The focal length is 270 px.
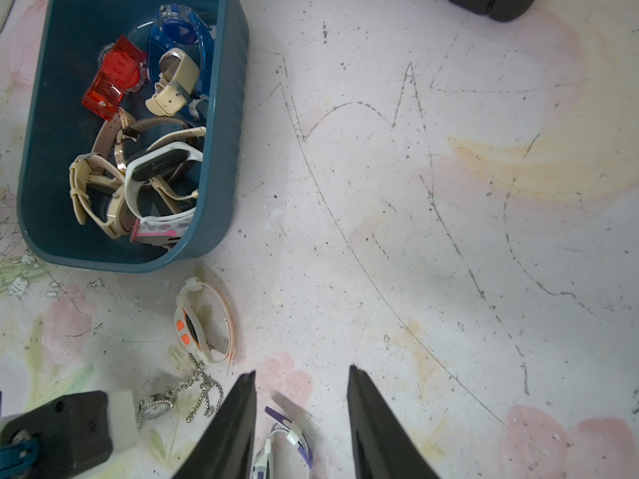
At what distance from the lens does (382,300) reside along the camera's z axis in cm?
20.6

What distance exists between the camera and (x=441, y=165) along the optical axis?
0.679ft

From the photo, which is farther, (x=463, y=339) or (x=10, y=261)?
(x=10, y=261)

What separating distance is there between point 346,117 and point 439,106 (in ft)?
0.23

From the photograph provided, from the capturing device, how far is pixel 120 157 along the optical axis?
204 millimetres

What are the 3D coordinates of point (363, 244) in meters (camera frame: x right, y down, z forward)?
(0.033, 0.004, 0.211)

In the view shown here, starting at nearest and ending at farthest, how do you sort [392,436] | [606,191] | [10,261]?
[392,436], [606,191], [10,261]

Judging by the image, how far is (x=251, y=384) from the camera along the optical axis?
0.290 ft

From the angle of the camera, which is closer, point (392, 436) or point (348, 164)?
point (392, 436)

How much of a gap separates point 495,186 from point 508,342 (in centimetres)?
10.0

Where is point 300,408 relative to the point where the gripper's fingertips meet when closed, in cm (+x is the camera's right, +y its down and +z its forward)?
(-0.9, 7.3, 11.3)

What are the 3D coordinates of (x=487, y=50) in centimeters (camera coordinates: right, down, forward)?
(12.4, -13.2, 20.8)

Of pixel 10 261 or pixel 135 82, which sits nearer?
pixel 135 82

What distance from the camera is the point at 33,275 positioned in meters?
0.26

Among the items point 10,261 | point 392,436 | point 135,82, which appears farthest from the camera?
point 10,261

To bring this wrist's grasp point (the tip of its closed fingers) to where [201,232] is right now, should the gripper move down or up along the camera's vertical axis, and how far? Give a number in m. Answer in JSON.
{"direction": "up", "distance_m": 0.053}

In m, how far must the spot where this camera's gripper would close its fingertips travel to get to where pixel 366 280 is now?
0.12

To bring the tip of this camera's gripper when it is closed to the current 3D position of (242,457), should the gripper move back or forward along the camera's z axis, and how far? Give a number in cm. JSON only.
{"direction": "back", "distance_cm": 2.1}

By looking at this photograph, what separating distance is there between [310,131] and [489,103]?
0.13 metres

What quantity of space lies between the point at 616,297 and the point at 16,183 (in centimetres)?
54.4

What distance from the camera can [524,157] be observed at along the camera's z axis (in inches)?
7.83

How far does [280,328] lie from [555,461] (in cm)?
19.3

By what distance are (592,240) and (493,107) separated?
10.5 centimetres

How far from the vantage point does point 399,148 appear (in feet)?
0.70

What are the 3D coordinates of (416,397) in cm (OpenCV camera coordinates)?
(6.8, 10.4, 19.7)

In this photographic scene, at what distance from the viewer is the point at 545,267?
192 mm

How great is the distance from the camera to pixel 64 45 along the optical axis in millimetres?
208
